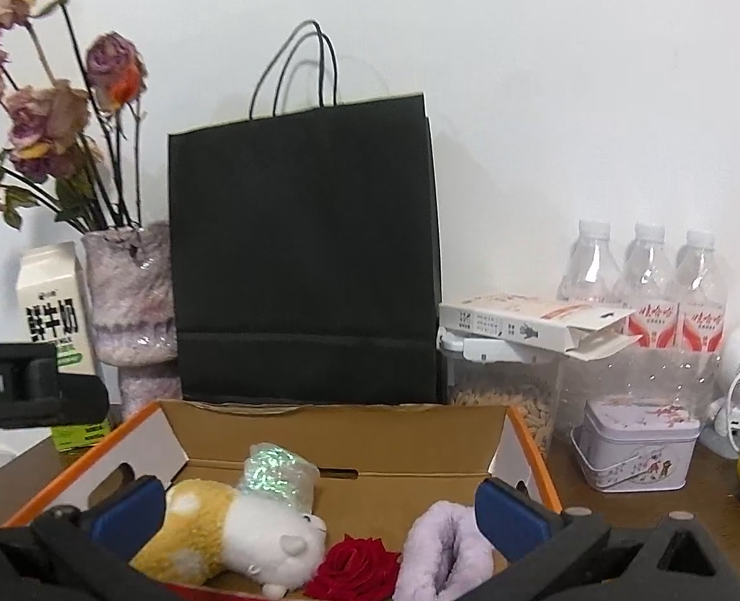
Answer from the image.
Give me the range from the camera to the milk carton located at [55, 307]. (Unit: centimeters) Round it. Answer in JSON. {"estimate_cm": 44}
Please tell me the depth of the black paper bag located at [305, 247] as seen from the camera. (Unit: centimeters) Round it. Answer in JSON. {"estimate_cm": 41}
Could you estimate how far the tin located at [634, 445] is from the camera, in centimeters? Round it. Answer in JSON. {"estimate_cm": 35}
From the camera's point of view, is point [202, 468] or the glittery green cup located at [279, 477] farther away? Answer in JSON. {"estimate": "point [202, 468]"}
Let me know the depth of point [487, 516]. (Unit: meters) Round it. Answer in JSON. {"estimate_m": 0.12}
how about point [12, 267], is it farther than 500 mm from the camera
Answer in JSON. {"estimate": true}
